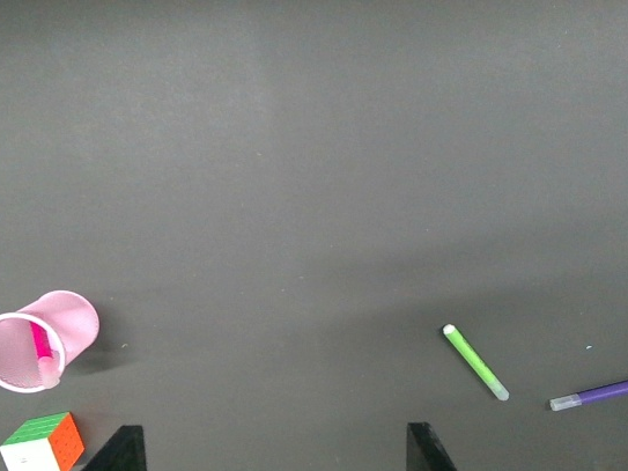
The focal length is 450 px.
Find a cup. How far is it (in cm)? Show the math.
Location: (26, 347)
Edge pixels: (24, 307), (57, 381)
Size in the image = √((57 − 24)² + (381 − 307)²) = 81 px
Physical size ≈ 8.6 cm
Depth = focal length × physical size ÷ size in the image = 450 × 8.6 ÷ 81 = 47.8 cm
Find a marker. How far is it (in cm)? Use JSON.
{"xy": [452, 335], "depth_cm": 55.9}
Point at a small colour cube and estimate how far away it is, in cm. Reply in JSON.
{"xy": [43, 450], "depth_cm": 53.8}
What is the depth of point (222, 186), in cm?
51.8
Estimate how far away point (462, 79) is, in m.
0.492
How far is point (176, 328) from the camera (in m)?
0.562
